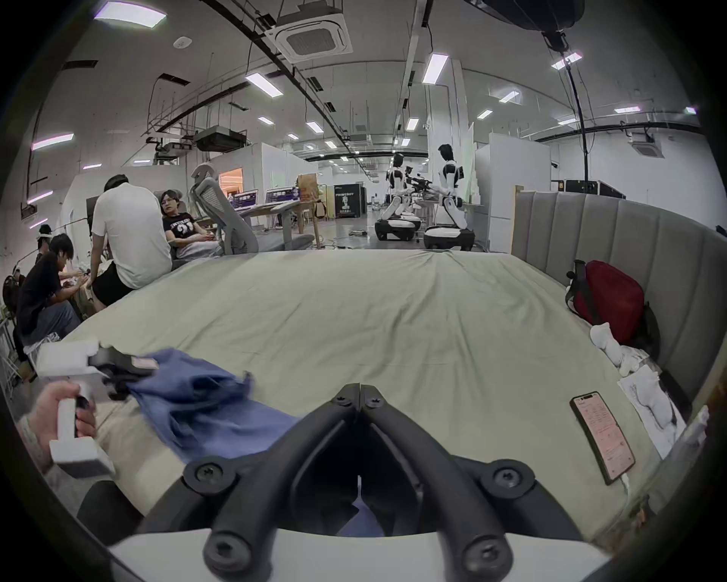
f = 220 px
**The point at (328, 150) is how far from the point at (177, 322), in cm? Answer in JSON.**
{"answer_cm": 848.8}

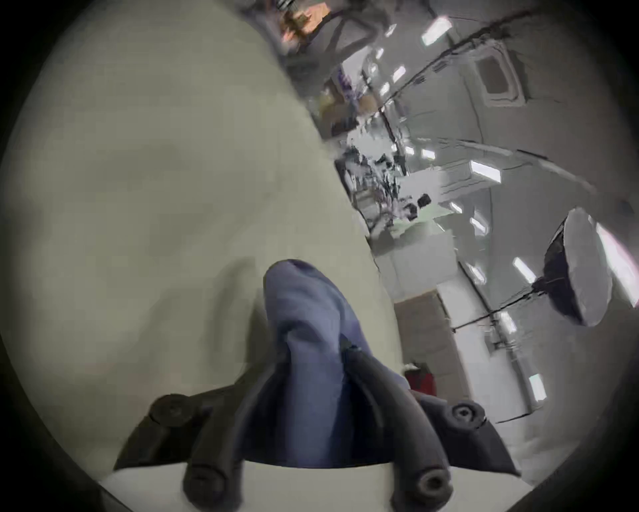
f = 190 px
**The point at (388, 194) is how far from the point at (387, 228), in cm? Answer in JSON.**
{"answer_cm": 58.2}

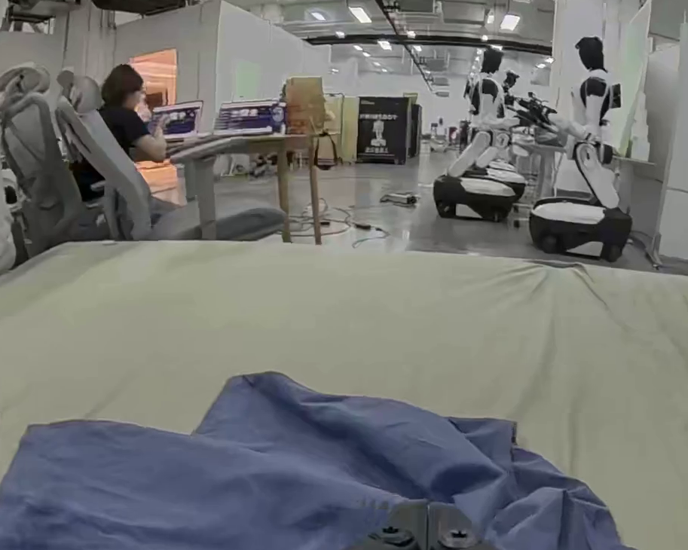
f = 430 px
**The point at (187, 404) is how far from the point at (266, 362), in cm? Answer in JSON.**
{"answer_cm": 12.7}

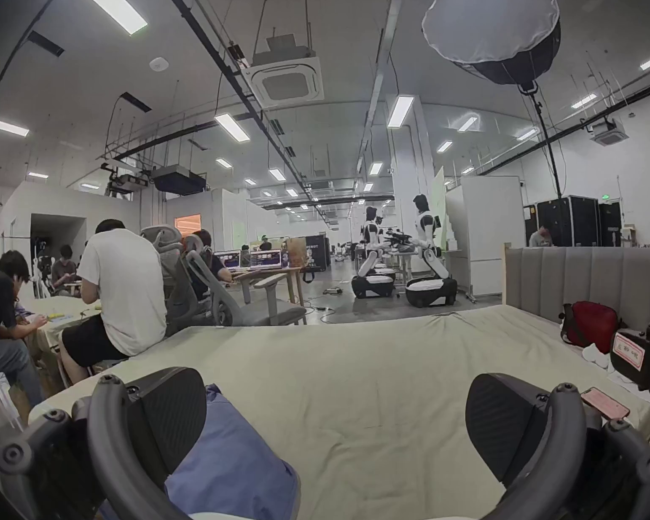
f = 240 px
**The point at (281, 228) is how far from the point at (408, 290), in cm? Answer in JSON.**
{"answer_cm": 618.8}

